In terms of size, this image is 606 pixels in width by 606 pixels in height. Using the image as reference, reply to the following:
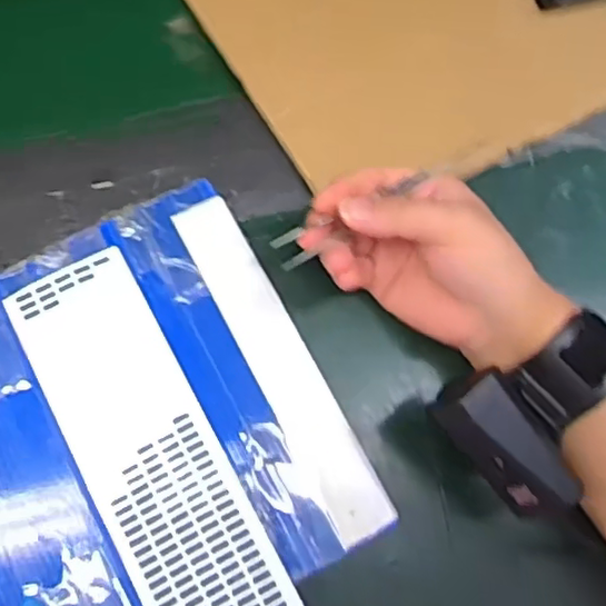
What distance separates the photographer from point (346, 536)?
0.35 metres

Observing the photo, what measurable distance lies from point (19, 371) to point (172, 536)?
0.11 metres

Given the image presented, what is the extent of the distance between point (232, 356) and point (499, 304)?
134mm

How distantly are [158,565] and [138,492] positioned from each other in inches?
1.36

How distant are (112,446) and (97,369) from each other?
0.128 ft

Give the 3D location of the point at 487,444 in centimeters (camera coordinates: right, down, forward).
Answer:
(8.2, 6.3, 32.6)

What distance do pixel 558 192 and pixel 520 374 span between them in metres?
0.14

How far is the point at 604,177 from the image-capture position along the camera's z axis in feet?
1.47

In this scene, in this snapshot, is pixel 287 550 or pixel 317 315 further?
pixel 317 315

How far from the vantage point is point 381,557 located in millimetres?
358

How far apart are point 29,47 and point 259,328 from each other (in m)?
0.45

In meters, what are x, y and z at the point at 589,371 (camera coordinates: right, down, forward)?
(0.129, 0.031, 0.333)

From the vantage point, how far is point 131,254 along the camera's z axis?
36.3 cm

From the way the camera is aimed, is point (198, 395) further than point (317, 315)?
No

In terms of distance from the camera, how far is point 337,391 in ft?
1.24

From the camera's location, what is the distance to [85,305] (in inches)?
13.84

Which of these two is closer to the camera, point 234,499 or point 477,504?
point 234,499

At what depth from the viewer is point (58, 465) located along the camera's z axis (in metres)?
0.33

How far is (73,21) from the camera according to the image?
65.1 centimetres

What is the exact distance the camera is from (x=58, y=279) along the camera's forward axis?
352mm

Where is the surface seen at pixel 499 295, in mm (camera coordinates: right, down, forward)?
(93, -4, 343)
